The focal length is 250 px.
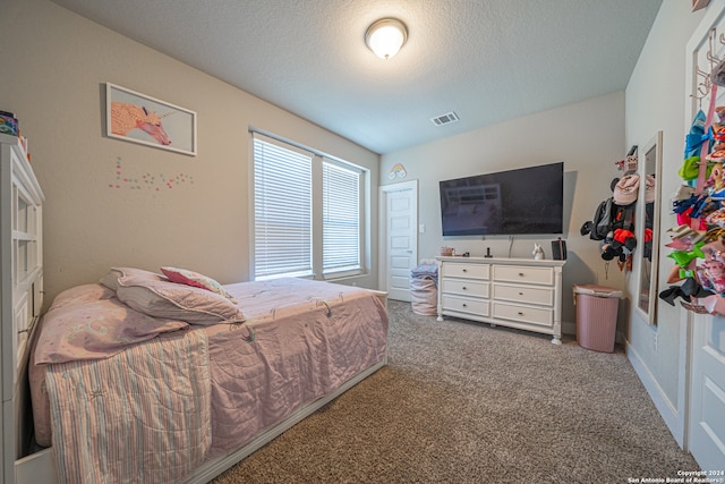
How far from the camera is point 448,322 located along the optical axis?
10.8 ft

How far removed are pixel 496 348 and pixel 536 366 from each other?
38cm

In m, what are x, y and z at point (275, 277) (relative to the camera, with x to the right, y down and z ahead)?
(-1.06, 0.43, 3.09)

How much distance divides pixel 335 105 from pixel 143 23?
5.53 ft

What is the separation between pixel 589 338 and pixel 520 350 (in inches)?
26.6

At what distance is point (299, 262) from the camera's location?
3395mm

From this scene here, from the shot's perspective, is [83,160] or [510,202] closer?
[83,160]

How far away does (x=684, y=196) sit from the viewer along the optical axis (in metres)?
1.19

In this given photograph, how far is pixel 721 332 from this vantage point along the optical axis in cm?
103

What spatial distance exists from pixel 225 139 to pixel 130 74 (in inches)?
29.9

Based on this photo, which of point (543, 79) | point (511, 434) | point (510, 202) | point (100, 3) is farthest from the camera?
point (510, 202)

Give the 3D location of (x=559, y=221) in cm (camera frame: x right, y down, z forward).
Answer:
(221, -23, 285)

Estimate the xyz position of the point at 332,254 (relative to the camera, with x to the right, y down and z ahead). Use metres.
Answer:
(-0.46, 0.19, 3.90)

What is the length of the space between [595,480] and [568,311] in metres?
2.29

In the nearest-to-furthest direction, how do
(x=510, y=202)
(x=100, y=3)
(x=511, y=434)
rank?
(x=511, y=434) → (x=100, y=3) → (x=510, y=202)

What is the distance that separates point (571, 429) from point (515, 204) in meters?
2.37

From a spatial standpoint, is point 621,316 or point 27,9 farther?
point 621,316

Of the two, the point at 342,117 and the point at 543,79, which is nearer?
the point at 543,79

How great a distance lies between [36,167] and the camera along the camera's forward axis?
1.61 meters

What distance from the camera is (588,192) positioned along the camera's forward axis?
2824 millimetres

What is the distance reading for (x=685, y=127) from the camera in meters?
1.31

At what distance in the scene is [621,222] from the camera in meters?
2.27

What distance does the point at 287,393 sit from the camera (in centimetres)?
142
